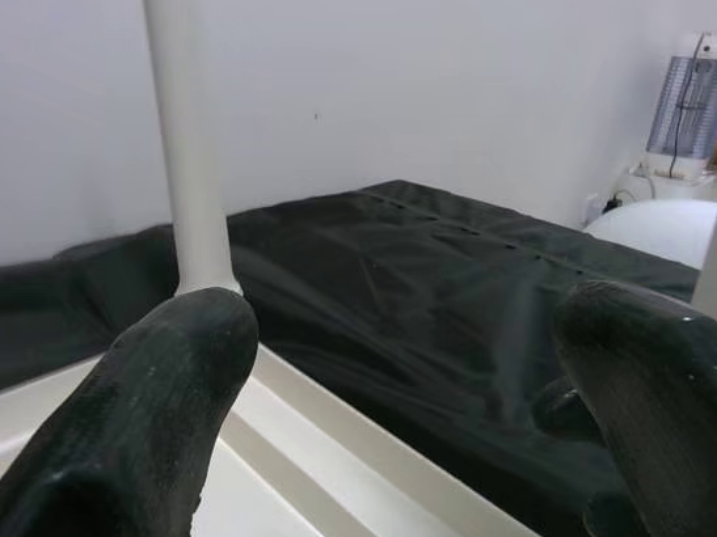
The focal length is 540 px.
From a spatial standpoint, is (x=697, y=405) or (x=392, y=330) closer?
(x=697, y=405)

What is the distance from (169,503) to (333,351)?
351 mm

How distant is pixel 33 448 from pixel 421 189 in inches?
30.82

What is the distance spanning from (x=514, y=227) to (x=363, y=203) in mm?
206

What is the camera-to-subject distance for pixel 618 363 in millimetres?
77

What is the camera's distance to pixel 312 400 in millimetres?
335

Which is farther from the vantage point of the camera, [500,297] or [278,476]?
[500,297]

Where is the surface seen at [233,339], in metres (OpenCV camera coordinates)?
(-0.020, 0.012, 0.087)

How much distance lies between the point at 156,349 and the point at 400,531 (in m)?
0.24

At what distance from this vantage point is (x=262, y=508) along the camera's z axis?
0.964 feet

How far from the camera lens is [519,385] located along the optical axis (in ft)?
1.22

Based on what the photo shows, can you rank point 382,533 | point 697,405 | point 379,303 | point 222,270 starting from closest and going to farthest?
point 697,405 < point 382,533 < point 222,270 < point 379,303

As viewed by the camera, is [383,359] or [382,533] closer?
[382,533]

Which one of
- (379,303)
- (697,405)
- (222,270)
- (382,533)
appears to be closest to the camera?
(697,405)

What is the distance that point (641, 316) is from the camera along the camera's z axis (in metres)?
0.08

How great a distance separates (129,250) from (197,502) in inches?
19.25

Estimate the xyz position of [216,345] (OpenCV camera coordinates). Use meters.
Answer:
(-0.021, 0.012, 0.081)

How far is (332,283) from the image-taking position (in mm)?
518

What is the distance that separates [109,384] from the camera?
0.207 ft

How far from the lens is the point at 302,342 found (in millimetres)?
427

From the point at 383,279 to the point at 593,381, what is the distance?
44.2 cm

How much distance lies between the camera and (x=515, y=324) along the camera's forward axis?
0.45 meters

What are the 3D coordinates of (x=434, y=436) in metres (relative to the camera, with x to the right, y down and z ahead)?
(0.047, 0.103, 0.325)
